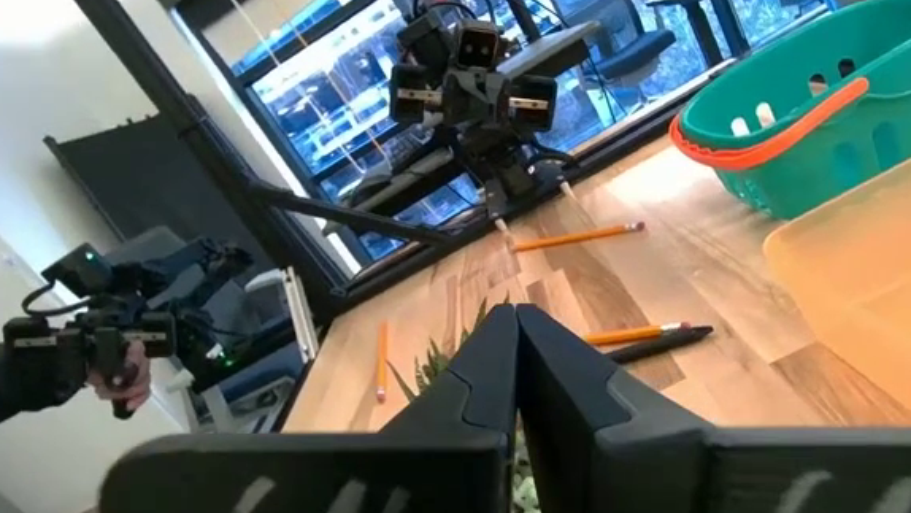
(1) How much farther forward along the approach axis is the pen seen at (x=684, y=337) than the fingertips?
[1] 100 mm
[2] 211 mm
Solution: 2
(2) The pencil seen at (x=621, y=337) closer than 600 mm to the fingertips?
[1] Yes
[2] No
Solution: 1
(3) what's the side-to-side gap from the fingers to the pen seen at (x=684, y=337)
[1] 137 mm to the left
[2] 137 mm to the right
Solution: 2
(4) Should the gripper go up or down in the onboard camera view so it's aimed squarely at the pen seen at (x=684, y=337)?
[1] down
[2] up
Solution: 1
